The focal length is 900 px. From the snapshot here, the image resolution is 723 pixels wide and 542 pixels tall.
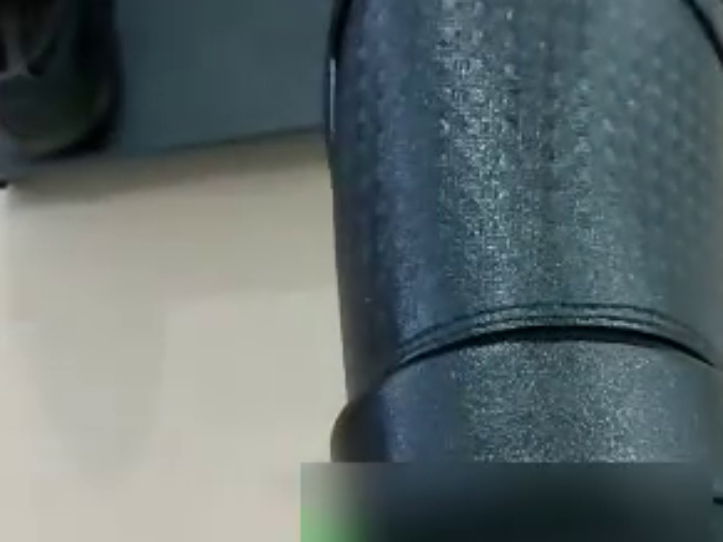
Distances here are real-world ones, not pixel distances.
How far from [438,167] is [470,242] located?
13mm

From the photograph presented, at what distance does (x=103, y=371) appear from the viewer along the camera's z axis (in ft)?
1.57

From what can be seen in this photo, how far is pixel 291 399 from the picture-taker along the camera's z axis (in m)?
0.47

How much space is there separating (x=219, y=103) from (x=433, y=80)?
0.33 m

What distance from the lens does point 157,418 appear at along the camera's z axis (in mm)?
471

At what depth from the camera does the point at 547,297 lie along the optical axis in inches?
4.52

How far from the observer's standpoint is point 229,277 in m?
0.49

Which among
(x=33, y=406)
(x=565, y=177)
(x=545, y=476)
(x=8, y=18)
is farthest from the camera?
(x=33, y=406)

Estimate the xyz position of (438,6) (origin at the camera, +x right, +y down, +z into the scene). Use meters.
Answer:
(0.012, -0.040, 0.133)

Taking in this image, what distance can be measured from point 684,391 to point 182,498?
387mm

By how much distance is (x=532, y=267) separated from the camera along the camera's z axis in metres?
0.12

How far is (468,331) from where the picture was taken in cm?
11.6

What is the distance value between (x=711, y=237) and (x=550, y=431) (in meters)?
0.05

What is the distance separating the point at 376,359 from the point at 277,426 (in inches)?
13.92

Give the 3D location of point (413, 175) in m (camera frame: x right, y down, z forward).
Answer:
(0.007, -0.014, 0.128)

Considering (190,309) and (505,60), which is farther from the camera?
(190,309)

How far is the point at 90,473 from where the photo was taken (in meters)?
0.47

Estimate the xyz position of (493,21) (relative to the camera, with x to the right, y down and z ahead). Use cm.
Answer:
(1.9, -3.7, 12.9)

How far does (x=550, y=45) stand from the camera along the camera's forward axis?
12.7 cm

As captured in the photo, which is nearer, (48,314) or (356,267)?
(356,267)

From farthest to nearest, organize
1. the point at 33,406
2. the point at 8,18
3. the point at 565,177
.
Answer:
the point at 33,406 > the point at 8,18 > the point at 565,177

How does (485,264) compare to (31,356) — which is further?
(31,356)
